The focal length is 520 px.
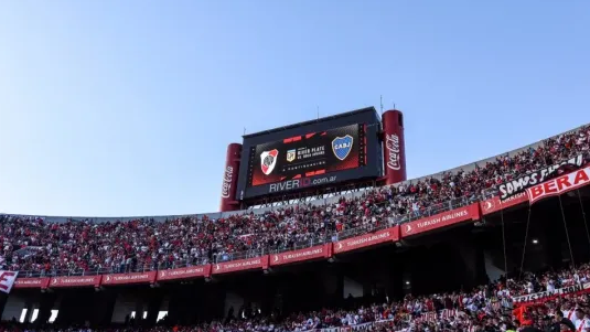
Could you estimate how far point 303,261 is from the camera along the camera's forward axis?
99.5 ft

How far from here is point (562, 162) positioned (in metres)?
19.3

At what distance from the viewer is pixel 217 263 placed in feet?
109

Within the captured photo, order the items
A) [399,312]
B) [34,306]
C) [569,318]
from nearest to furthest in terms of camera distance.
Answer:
[569,318], [399,312], [34,306]

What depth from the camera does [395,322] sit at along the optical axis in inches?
891

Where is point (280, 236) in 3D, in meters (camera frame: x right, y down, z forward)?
(-0.94, 4.69, 34.20)

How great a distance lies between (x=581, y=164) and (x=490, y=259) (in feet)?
29.1

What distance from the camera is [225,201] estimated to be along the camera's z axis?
44.5 m

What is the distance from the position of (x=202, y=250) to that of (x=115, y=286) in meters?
6.70

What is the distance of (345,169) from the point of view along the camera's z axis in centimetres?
3824

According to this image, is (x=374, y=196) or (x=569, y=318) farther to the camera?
(x=374, y=196)

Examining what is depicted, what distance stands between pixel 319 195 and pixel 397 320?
17.8 meters

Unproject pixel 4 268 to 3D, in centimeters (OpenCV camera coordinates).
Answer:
(-2147, 761, 3881)

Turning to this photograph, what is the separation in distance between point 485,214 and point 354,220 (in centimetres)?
1070

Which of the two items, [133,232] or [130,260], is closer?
[130,260]

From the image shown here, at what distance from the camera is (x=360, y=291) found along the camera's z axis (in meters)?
32.0

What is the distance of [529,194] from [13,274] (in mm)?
34694

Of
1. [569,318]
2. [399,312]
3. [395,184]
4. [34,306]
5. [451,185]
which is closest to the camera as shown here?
[569,318]

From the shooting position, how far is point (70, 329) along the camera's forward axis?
37.6 meters

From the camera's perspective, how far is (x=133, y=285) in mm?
36550

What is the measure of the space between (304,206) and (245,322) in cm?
1015

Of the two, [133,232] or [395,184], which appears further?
[133,232]

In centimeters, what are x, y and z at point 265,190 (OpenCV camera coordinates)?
(-237, 195, 4136)
